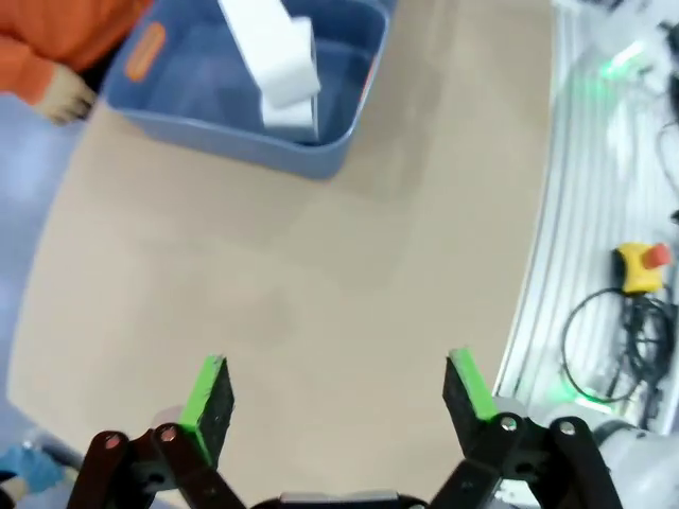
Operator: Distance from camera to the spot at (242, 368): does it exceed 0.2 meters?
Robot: Yep
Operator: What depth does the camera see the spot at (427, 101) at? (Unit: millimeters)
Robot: 429 millimeters
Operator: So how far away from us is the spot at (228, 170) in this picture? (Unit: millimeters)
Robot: 415 millimeters
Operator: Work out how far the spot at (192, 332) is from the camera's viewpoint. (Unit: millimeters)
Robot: 390 millimeters
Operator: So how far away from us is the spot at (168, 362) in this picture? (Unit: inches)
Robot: 15.2 inches
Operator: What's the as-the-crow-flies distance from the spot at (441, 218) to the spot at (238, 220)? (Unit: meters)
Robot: 0.222 meters
